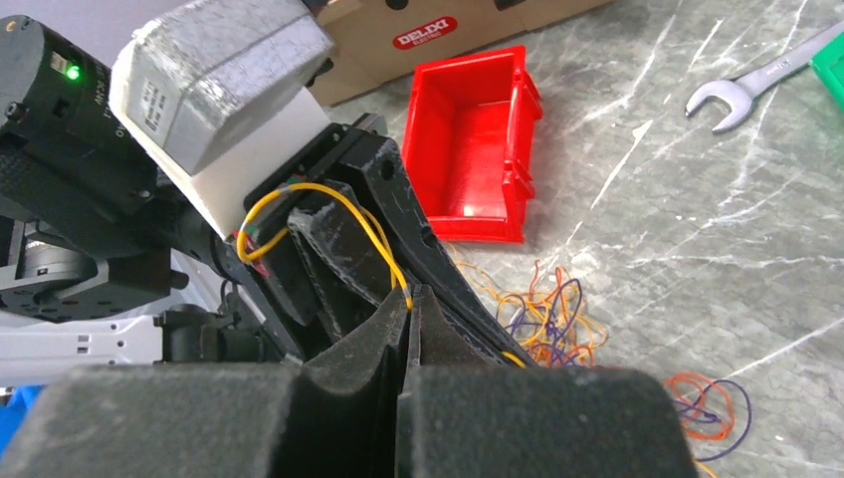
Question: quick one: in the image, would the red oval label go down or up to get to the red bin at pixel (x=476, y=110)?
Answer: Down.

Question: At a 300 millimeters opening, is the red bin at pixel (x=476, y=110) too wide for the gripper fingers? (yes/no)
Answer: No.

